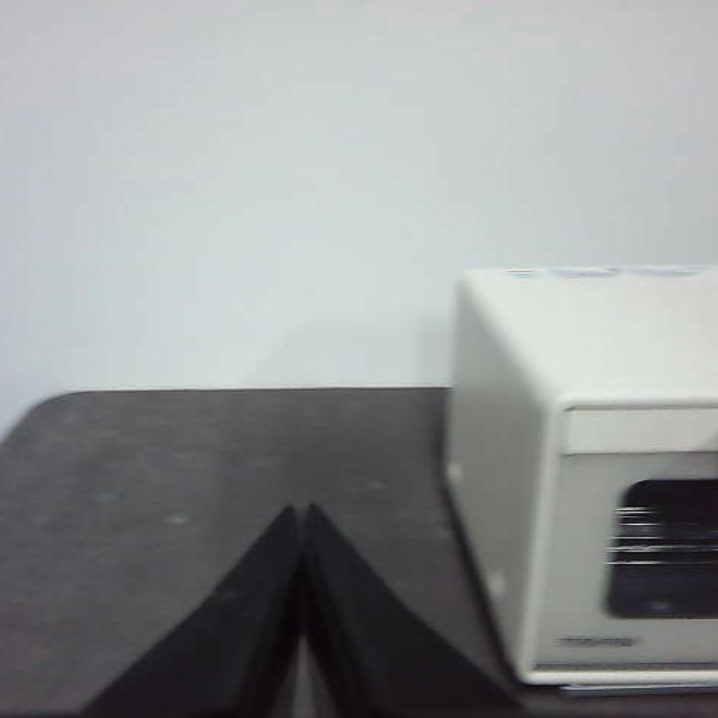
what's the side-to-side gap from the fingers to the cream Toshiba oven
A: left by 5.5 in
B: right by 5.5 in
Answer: B: right by 5.5 in
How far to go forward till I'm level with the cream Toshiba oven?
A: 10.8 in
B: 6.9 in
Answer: B: 6.9 in
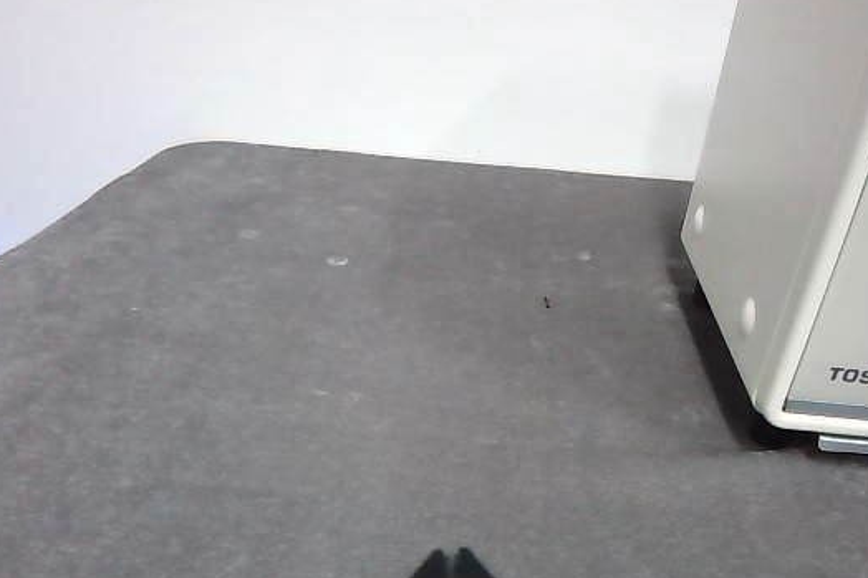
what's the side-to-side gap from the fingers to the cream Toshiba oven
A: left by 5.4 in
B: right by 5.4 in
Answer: B: right by 5.4 in
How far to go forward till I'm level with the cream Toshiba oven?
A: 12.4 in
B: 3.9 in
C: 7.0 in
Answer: C: 7.0 in
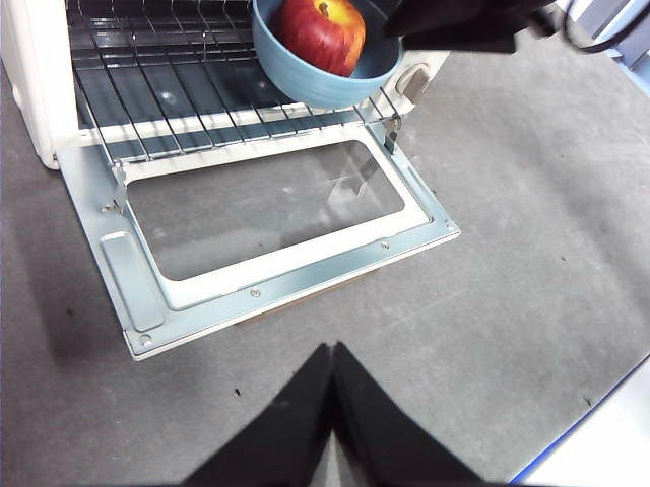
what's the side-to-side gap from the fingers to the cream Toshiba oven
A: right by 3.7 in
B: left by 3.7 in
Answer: B: left by 3.7 in
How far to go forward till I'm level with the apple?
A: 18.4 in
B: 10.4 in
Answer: B: 10.4 in
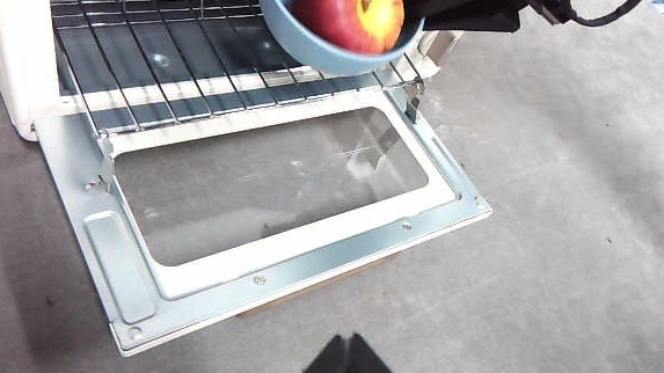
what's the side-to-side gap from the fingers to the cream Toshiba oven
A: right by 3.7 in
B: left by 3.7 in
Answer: B: left by 3.7 in
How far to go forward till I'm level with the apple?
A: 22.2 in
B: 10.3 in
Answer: B: 10.3 in
